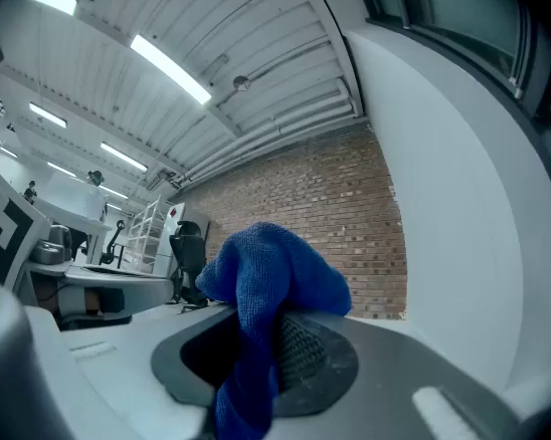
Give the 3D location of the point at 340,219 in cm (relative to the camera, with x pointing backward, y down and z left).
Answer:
(-139.3, -0.8, -61.4)

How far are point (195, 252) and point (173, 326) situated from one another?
130.1 centimetres

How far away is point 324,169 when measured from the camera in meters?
1.660

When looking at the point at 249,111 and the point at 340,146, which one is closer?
the point at 340,146

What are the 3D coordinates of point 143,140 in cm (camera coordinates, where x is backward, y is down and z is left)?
(-220.8, -166.2, 260.1)

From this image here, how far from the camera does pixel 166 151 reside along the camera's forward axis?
2.561 metres

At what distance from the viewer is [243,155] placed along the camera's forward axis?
2.294m

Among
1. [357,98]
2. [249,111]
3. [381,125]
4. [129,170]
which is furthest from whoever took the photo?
[129,170]

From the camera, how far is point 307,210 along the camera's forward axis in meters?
1.600

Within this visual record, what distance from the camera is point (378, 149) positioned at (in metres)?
1.403

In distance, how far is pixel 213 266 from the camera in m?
0.097

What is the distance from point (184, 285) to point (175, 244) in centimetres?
39.6

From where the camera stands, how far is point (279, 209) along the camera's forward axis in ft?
5.873

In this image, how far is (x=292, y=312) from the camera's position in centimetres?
8.4

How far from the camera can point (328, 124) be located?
1698 mm

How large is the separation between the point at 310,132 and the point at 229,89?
3.981 ft

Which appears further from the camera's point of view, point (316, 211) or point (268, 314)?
point (316, 211)

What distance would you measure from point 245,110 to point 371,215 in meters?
2.090

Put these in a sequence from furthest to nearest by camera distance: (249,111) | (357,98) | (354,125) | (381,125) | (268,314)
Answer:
(249,111) > (354,125) > (357,98) > (381,125) > (268,314)

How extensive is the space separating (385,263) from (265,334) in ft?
4.484

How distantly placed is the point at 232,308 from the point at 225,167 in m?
2.892

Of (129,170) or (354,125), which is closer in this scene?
(354,125)

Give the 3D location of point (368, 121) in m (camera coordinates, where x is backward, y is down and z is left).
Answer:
(-1.564, -1.221, -1.162)
